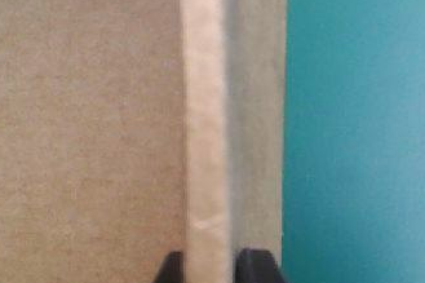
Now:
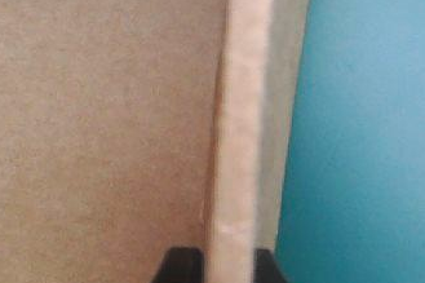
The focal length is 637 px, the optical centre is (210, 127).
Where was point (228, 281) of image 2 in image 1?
moved
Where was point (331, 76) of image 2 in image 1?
out of view
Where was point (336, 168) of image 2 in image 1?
out of view
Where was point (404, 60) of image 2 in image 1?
out of view
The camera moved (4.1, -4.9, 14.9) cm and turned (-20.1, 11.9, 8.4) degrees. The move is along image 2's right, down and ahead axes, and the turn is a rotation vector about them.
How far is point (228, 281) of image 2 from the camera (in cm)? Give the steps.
Same point in image 1: it moved, so can't triangulate
Estimated depth ≈ 8.6 cm
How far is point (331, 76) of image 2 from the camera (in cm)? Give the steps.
Same point in image 1: out of view, so can't triangulate
Estimated depth ≈ 19.7 cm
